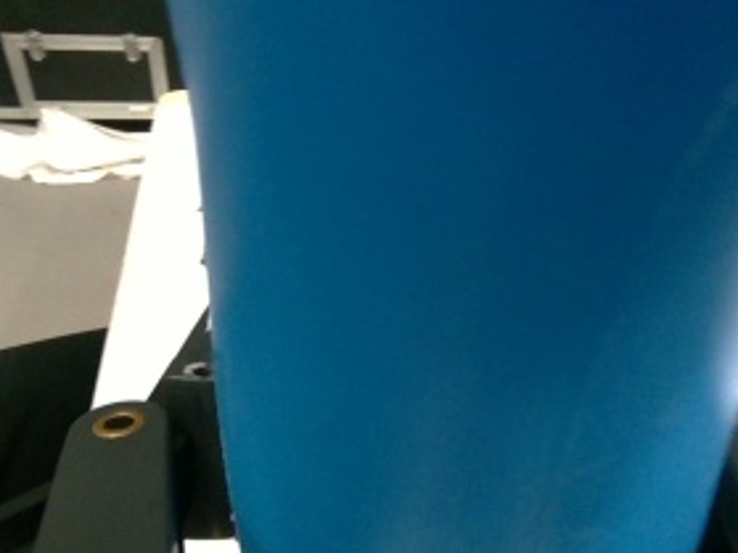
### From this vantage point, how far off is point 11,257 (meters)? Leave out the unit.
1.485

### Quick one: depth of point 25,453 (meters)? Leave out the unit.
0.360

### Report the depth value at point 564,511. (Unit: meters) Leave out the unit.
0.056

### What distance separates point 11,546 from point 25,453 (meters)? Leave out the unit.
0.355

### depth from camera for point 75,308
(Unit: meters) Leave out the unit.
1.348

### which of point 202,480 and point 35,321 does the camera see from farther away
point 35,321

### Give the depth of point 11,546 relative to the camera. (Unit: meters) Leave out the unit.
0.066

